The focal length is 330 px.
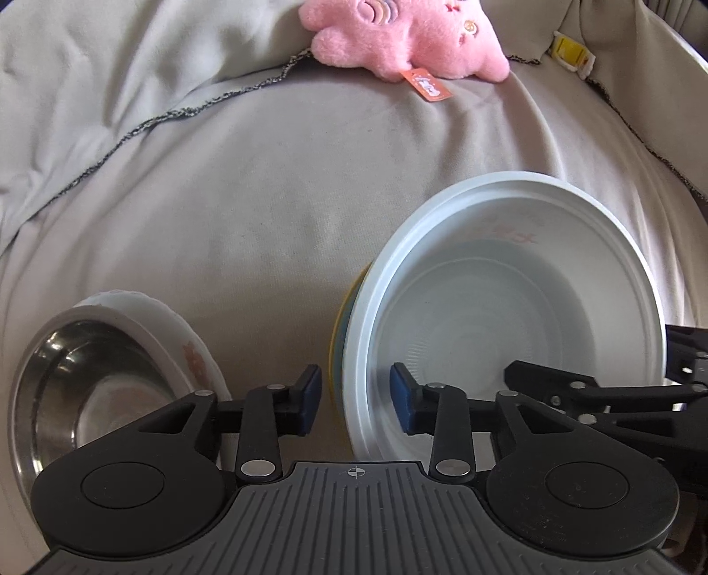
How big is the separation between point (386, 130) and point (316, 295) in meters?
0.171

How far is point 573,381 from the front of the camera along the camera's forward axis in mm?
122

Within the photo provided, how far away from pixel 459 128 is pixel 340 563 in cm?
33.2

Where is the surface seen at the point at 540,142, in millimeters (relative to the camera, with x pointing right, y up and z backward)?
(194, 157, -280)

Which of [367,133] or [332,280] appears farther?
[367,133]

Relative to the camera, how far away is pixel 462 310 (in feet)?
0.506

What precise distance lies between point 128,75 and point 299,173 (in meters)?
0.236

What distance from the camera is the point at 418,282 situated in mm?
150

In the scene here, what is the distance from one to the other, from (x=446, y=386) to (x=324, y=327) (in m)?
0.121

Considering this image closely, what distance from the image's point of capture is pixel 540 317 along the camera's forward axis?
14.7 centimetres

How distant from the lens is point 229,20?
23.9cm

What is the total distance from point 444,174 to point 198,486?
0.901ft

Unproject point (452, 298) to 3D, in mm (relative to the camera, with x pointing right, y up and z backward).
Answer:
(47, -3, -153)

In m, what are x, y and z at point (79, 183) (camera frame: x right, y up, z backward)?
(-0.308, 0.122, -0.259)

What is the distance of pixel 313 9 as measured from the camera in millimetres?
257

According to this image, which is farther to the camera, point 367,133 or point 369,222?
point 367,133

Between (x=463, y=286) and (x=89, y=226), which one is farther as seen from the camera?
(x=89, y=226)

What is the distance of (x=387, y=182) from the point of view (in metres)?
0.257

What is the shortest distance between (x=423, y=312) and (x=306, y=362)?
0.092 m

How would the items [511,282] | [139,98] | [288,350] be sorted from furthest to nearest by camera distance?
[139,98]
[288,350]
[511,282]

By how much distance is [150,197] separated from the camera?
246mm

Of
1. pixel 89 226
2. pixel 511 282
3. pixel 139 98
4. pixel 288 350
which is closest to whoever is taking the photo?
pixel 511 282

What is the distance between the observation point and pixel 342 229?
0.790ft
